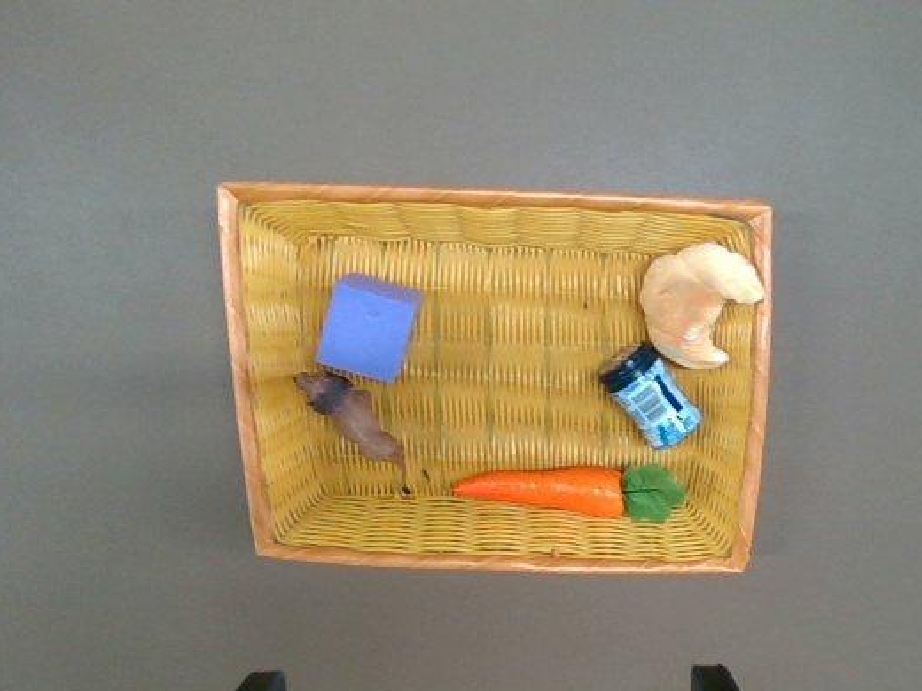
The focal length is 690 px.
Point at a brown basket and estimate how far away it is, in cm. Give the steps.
Position in the image: (527, 275)
Edges: (233, 372), (766, 388)
Span in the image = √((766 − 233)² + (388 − 372)²) = 533 px
Actual span ≈ 39.2 cm
Distance = focal length × actual span / span in the image = 690 × 39.2 / 533 = 50.7 cm
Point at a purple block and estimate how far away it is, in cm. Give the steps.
Position in the image: (369, 318)
Edges: (327, 315), (409, 339)
Span in the image = √((409 − 327)² + (339 − 315)²) = 85 px
Actual span ≈ 6.0 cm
Distance = focal length × actual span / span in the image = 690 × 6.0 / 85 = 48.7 cm
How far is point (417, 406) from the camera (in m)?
0.57
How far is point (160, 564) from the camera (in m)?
0.60
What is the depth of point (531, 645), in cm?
62.1
